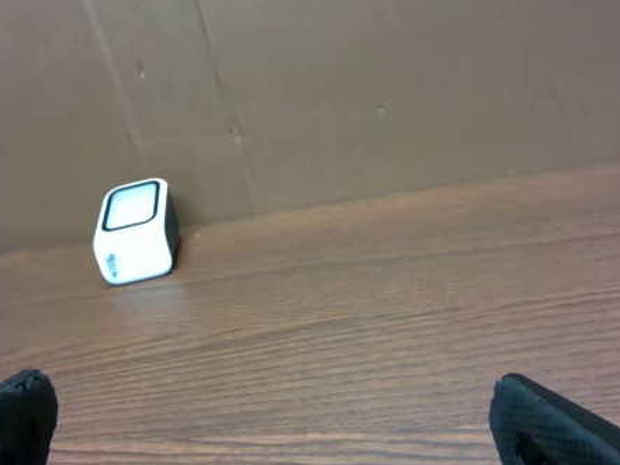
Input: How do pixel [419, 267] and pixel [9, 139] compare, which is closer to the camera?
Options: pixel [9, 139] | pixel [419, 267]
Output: pixel [419, 267]
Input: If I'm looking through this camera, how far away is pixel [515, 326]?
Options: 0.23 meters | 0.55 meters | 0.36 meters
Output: 0.36 meters
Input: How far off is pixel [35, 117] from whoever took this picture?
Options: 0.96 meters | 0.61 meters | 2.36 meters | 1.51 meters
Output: 0.61 meters
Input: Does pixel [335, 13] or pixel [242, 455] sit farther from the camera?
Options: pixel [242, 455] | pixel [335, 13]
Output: pixel [335, 13]
